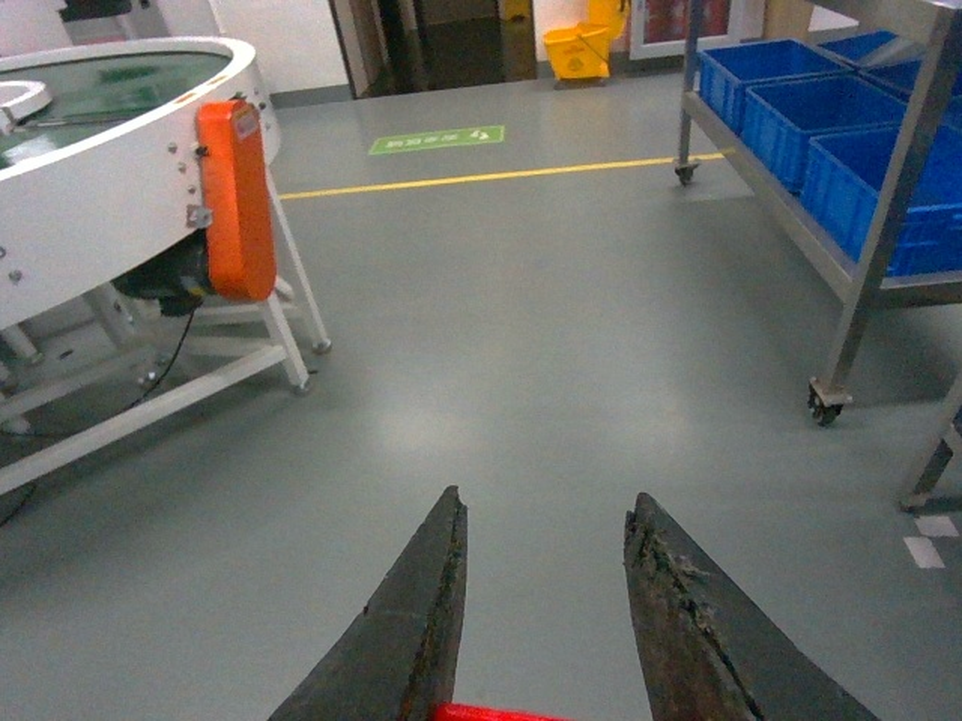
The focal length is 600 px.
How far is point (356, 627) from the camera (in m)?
0.070
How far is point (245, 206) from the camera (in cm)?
133.3
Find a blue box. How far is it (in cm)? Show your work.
Location: (770, 128)
Endpoints: (754, 153), (862, 81)
Apparent size = √((862 − 754)² + (153 − 81)²) = 130 px
Actual size ≈ 38.1 cm
Distance = focal length × actual size ÷ apparent size = 600 × 38.1 ÷ 130 = 175.8 cm
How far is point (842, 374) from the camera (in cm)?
135.9
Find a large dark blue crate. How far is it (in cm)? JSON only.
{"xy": [844, 181], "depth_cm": 133.2}
